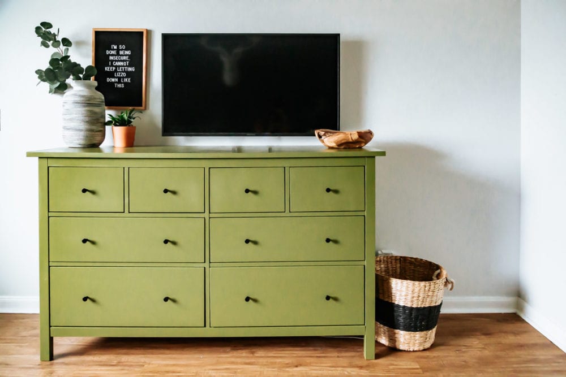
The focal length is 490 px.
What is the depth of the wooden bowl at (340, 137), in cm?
244.7
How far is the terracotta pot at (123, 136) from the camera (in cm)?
265.0
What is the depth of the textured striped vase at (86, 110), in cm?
246.5
